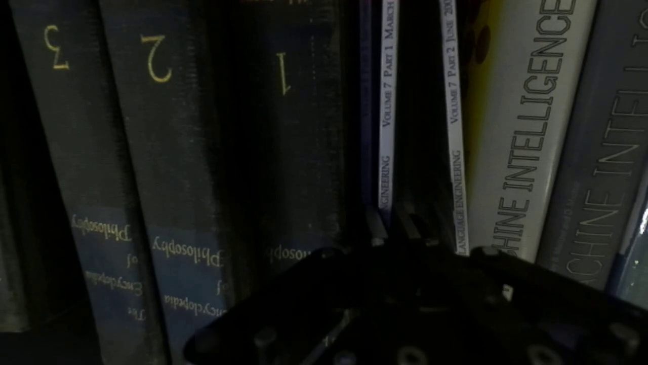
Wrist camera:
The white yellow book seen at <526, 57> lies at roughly 0.173 meters from the camera.
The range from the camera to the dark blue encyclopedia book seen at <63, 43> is 0.136 meters.
